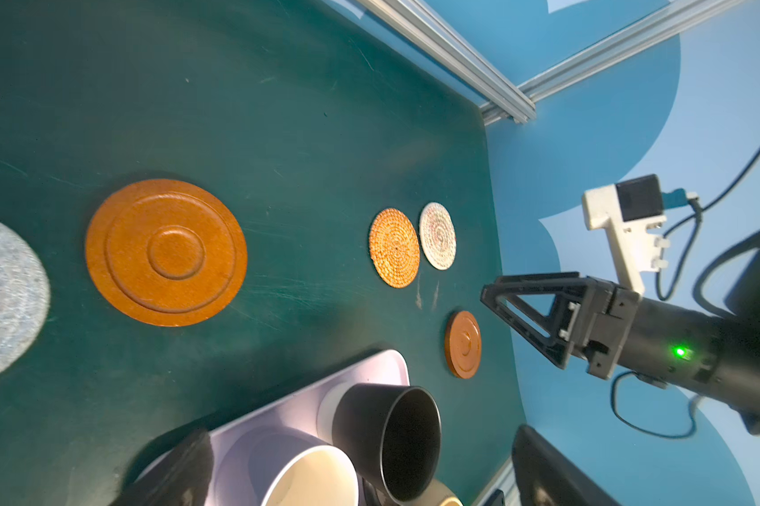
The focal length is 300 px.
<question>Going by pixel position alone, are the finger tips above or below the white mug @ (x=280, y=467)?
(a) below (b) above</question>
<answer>b</answer>
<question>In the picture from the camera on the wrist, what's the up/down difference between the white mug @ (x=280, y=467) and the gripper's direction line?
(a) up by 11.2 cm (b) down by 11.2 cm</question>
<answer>b</answer>
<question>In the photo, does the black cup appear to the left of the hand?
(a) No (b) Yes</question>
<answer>a</answer>
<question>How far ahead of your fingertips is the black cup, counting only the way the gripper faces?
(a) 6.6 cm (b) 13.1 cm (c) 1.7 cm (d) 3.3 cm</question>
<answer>b</answer>
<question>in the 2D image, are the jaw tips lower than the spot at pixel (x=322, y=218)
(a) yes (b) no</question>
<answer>a</answer>
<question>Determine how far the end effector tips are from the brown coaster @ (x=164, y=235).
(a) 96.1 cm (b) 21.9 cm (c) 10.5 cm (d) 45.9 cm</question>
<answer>b</answer>
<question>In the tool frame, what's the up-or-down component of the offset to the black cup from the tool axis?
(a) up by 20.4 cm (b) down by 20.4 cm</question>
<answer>b</answer>
